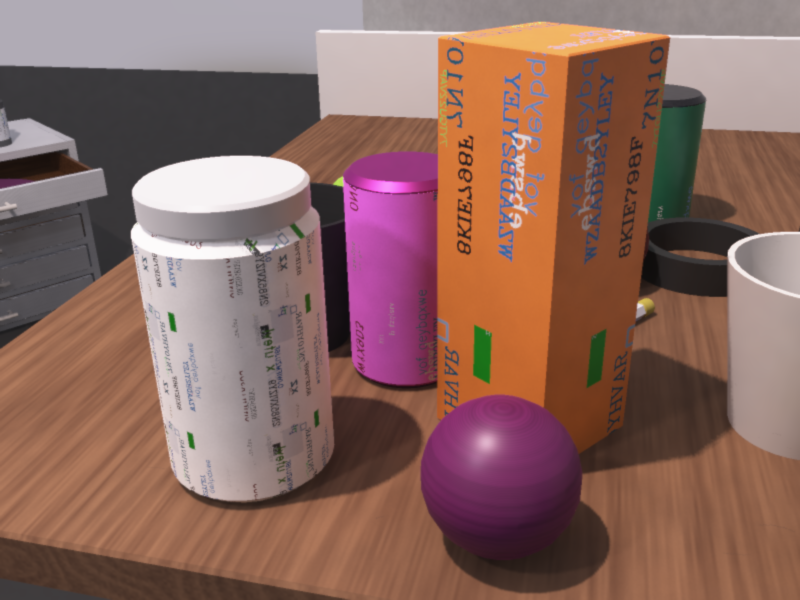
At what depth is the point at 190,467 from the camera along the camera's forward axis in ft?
1.201

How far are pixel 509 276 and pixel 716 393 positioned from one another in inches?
6.69

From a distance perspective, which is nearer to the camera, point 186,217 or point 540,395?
point 186,217

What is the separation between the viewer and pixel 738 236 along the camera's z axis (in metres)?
0.609

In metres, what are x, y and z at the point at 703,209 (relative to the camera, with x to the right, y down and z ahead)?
(0.271, -0.081, 0.721)

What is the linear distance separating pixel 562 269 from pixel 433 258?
0.099 m

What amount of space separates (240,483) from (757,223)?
51.9 cm

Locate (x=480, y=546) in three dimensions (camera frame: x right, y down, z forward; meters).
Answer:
(0.031, 0.096, 0.313)

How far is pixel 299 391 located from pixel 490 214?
0.115 metres

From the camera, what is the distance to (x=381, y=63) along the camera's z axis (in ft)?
3.410

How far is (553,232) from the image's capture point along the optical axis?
1.082ft

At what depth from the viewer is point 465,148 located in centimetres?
35.4

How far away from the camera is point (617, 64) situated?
319 mm

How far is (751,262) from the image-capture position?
1.372 feet

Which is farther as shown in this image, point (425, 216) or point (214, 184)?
point (425, 216)

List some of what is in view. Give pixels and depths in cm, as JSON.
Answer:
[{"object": "box", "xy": [544, 215], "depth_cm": 33.1}, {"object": "ball", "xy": [501, 477], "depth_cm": 30.3}]

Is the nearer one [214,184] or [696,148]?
[214,184]

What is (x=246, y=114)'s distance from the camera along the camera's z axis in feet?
13.421
